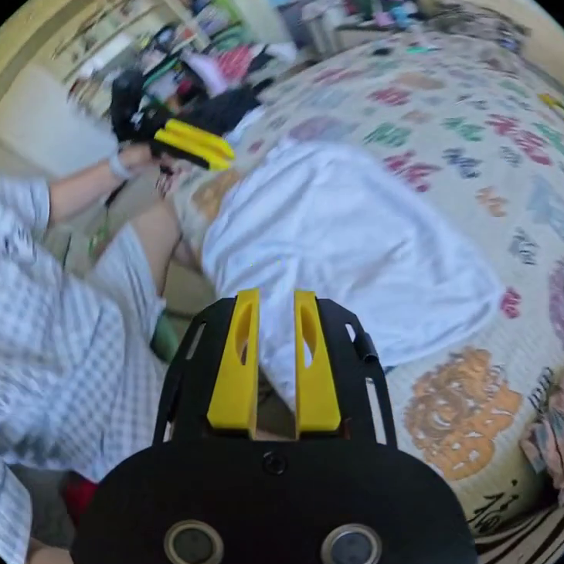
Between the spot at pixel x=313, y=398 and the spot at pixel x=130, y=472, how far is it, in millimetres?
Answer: 58
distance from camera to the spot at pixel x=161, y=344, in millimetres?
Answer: 386
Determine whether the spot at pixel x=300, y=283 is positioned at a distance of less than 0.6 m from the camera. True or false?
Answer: True
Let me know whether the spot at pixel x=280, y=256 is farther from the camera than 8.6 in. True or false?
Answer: True
